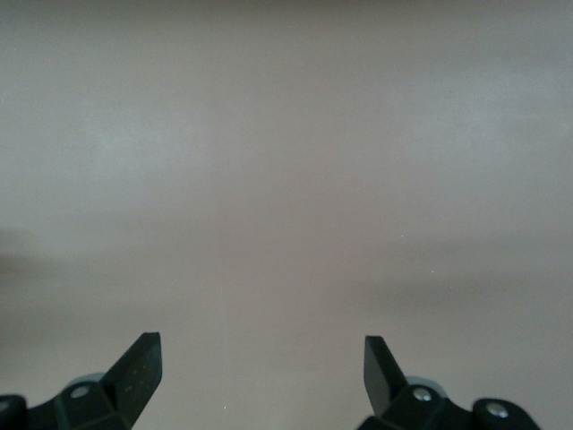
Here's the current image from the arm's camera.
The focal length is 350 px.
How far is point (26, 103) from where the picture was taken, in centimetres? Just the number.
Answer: 54.7
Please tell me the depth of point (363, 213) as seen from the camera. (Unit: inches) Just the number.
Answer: 22.2
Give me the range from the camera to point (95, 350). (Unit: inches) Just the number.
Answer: 23.4
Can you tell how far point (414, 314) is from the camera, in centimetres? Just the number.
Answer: 58.3
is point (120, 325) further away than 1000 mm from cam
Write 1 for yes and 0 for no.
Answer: 0
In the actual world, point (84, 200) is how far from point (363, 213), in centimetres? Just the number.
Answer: 45.8
